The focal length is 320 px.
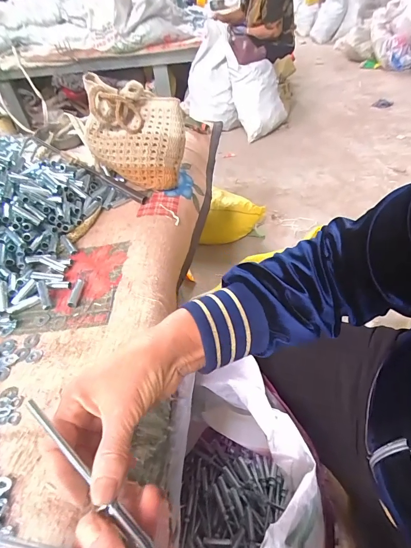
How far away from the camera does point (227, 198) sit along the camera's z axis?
1317mm

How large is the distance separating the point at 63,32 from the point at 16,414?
8.708 ft

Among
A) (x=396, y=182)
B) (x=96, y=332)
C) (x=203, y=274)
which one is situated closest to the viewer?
(x=96, y=332)

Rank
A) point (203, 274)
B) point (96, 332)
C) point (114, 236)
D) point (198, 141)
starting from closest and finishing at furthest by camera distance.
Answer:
point (96, 332), point (114, 236), point (198, 141), point (203, 274)

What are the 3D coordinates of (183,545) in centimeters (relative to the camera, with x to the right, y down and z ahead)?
(-4.0, 48.3, 57.8)

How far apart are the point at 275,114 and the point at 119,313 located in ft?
6.993

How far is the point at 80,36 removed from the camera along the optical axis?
213.0 cm

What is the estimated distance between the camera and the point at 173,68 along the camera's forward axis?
2.145 m

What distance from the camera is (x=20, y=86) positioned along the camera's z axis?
2267 millimetres

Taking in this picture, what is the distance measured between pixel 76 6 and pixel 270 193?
189.1cm

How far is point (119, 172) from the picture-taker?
2.099 feet

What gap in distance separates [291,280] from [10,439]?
1.021 ft

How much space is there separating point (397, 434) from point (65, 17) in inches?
110.92

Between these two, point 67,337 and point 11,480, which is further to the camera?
point 67,337

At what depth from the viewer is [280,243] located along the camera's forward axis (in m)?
1.327

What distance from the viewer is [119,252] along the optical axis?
1.639 ft

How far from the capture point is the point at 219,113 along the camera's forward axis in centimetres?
206.2

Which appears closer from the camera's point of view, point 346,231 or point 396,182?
point 346,231

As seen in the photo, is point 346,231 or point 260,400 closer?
point 346,231

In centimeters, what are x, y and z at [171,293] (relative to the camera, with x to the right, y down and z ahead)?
(-4.8, 2.7, 46.0)

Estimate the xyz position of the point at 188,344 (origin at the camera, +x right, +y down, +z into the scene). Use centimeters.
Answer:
(-1.4, 5.9, 27.0)

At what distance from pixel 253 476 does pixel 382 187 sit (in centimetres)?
147.7

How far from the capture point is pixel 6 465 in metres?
0.298
